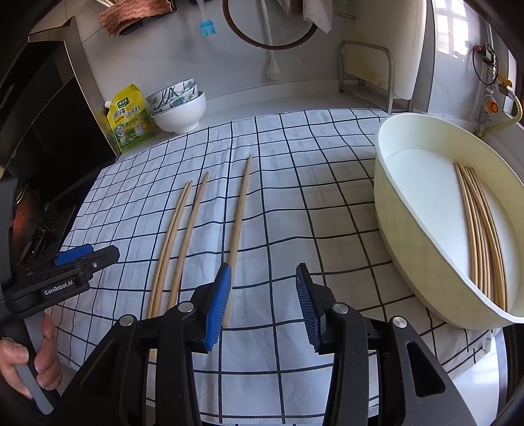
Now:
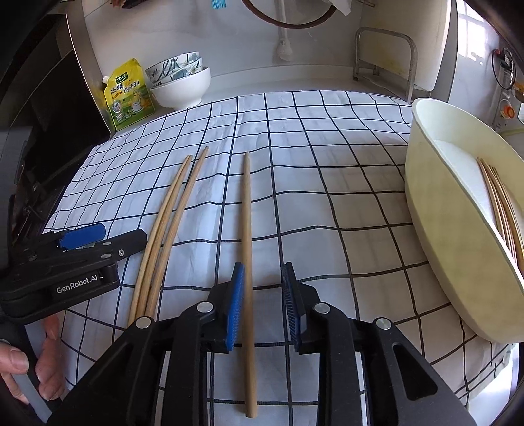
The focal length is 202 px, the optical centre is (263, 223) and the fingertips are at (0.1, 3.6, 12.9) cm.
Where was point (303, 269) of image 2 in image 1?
[285, 270]
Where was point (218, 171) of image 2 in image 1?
[218, 194]
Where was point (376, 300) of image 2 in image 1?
[345, 292]
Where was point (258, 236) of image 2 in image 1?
[250, 247]
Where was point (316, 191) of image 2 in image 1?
[297, 208]
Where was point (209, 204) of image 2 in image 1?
[213, 223]
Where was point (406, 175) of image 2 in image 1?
[374, 189]
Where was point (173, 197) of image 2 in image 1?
[178, 218]
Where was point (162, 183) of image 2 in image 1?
[172, 205]
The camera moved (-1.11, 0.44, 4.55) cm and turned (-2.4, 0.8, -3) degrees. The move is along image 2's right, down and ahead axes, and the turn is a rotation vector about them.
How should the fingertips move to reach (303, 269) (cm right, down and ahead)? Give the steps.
Match in image 1: (285, 270)
Lens distortion: small
Without the rotation = (285, 270) rotated by (2.4, -0.8, 3) degrees = (280, 262)
Parallax in x = 280 - 303 = -23 px
Pixels from centre = 280 - 263 = 17 px
Depth = (focal length * move right - pixels from centre * move ahead) / parallax = (202 * (-1.11) - 17 * 4.55) / (-23) = (-224.22 - 77.35) / (-23) = -301.57 / (-23) = 13.1 cm
Right of the camera: about 2.7 cm
Down from the camera: about 3.1 cm
Offset = (right, down, depth) - fingertips = (2.7, 3.1, 13.1) - (0.1, 3.6, 12.9) = (2.6, -0.5, 0.2) cm
Between the fingers? maybe
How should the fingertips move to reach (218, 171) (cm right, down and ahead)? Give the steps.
Match in image 1: (218, 194)
Lens distortion: too large to triangulate
Depth by eye: about 20.1 cm
Right of the camera: about -4.6 cm
Down from the camera: about -5.4 cm
Offset = (right, down, depth) - fingertips = (-4.6, -5.4, 20.1) - (0.1, 3.6, 12.9) = (-4.7, -9.0, 7.2) cm
Between the fingers? no
